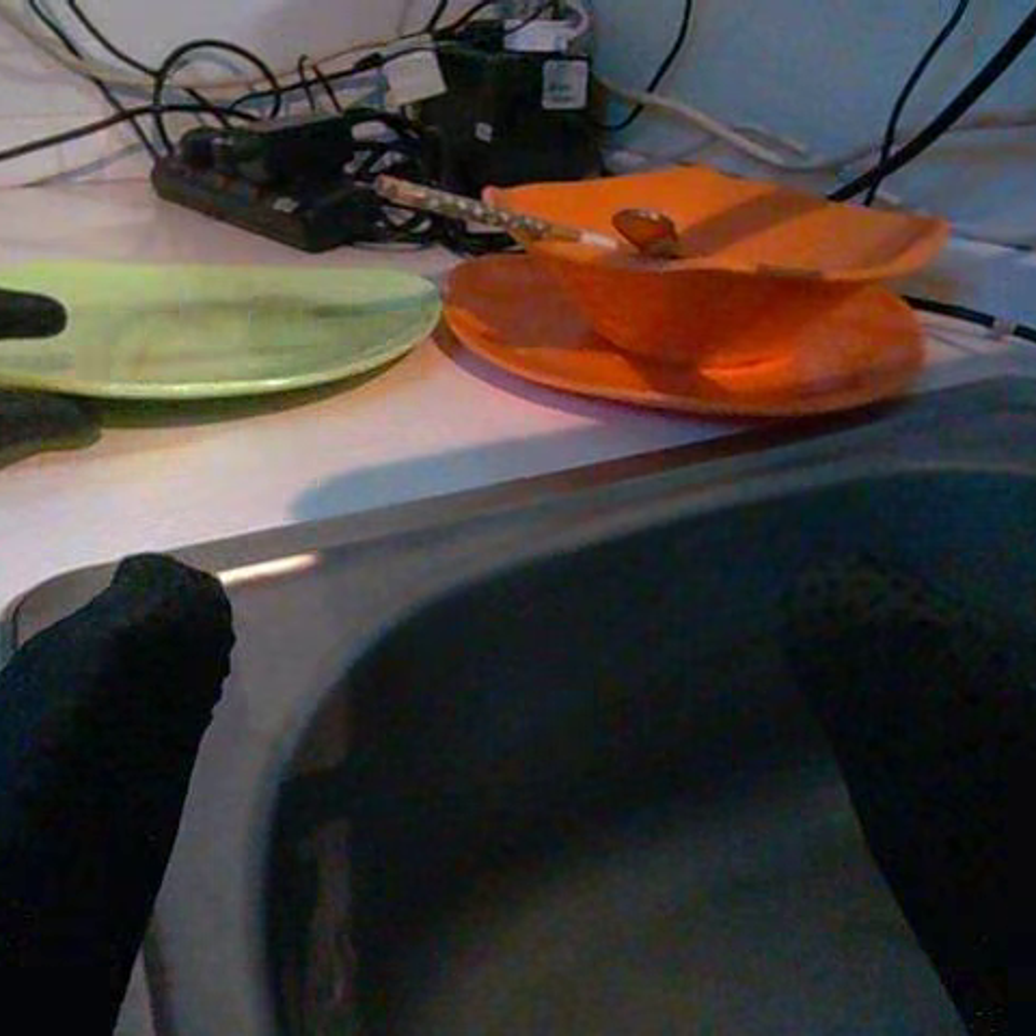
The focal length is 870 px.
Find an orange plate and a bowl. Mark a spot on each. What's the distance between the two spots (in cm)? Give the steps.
Orange plate: pixel (855, 357), depth ≈ 37.5 cm
Bowl: pixel (717, 303), depth ≈ 33.2 cm
Difference across the image ≈ 7.5 cm
Depth difference = 37.5 - 33.2 = 4.3 cm
Straight-line distance = sqrt(difference across the image^2 + depth difference^2) = sqrt(7.5^2 + 4.3^2) = 8.6 cm
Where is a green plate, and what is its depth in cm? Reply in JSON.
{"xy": [156, 333], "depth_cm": 41.0}
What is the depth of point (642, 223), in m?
0.31
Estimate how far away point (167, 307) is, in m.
0.44
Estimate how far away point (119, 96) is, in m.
0.72
